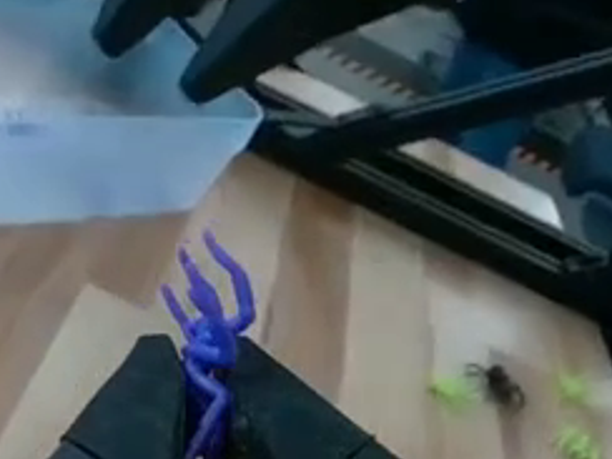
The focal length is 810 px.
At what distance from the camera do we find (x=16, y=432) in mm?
283

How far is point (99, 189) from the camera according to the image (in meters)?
0.39

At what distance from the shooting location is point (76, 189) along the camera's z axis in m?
0.38

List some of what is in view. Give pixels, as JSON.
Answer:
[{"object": "purple spider", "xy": [206, 324]}]

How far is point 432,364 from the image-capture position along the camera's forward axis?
0.46m

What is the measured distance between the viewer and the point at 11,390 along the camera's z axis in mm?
297

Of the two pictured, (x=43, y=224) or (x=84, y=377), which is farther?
(x=43, y=224)

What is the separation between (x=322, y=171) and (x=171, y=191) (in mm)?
152

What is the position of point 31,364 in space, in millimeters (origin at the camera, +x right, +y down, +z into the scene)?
(-110, 55, 313)

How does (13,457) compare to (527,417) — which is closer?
(13,457)

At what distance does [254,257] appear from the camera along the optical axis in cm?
45.8

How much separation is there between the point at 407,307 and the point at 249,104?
15.2 cm

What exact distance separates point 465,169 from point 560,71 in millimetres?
190

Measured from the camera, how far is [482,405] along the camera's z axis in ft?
1.49

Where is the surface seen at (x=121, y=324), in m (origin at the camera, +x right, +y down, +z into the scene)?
(-0.083, 0.043, 0.358)

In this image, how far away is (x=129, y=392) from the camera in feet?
0.27

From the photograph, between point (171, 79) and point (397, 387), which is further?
point (171, 79)

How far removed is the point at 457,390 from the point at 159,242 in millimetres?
175
